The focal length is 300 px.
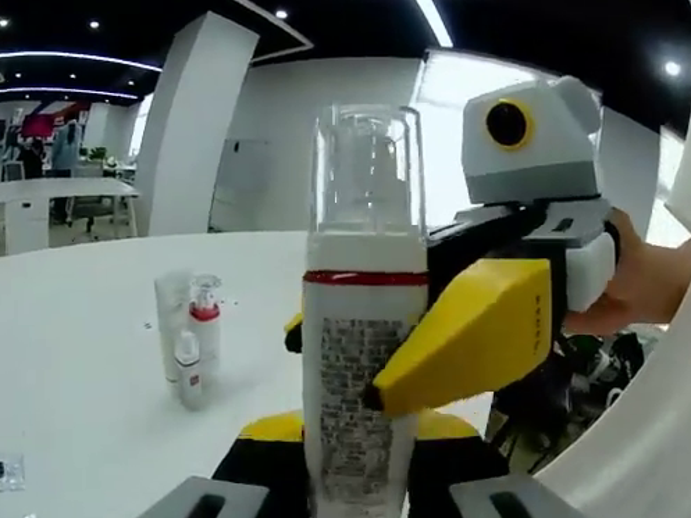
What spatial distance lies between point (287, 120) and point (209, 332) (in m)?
3.207

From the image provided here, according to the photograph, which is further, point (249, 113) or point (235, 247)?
point (249, 113)

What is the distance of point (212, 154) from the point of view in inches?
100.36

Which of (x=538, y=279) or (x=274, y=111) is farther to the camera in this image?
(x=274, y=111)

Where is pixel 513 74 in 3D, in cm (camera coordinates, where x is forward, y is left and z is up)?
(197.1, -151.0, 172.8)

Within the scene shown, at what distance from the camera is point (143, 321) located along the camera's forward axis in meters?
0.461

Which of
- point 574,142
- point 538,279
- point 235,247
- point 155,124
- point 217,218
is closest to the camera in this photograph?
point 538,279

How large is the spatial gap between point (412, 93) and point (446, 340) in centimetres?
291.8

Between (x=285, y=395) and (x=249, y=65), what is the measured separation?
4.269m

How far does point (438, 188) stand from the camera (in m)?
2.427

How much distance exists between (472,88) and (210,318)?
9.177 ft

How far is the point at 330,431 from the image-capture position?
0.064m

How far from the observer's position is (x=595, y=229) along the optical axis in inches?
2.59

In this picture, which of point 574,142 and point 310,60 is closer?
point 574,142

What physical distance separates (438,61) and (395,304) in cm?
307.0

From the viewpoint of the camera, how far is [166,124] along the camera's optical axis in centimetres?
202.7

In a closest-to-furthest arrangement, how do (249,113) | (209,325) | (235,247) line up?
(209,325) → (235,247) → (249,113)

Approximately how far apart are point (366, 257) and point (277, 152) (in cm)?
337.5

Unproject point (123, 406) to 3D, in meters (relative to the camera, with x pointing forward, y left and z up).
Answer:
(0.267, 0.297, -0.187)

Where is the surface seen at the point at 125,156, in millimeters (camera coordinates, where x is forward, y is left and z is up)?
(4072, 4059, 1968)

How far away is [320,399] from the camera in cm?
6.5

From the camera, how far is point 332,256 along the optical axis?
2.58 inches

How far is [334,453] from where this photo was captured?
0.064 metres
